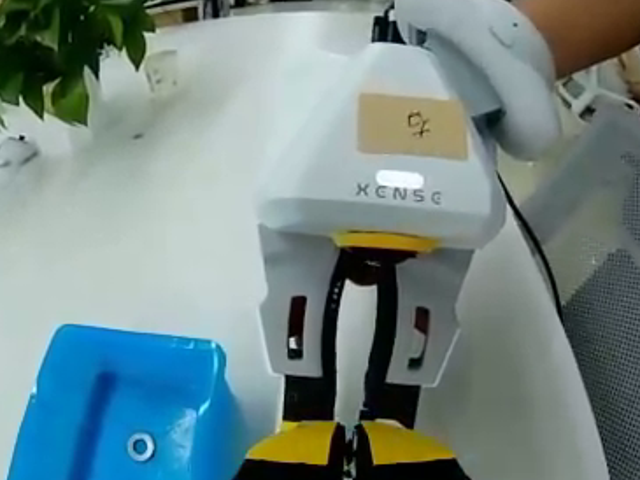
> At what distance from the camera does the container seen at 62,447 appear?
About 16.4 cm
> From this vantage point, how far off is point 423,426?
About 19.9 cm
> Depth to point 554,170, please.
About 30.3 cm
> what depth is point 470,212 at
About 7.9 cm
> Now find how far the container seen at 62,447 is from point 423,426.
About 23.1 cm
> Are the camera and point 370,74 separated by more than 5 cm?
Yes
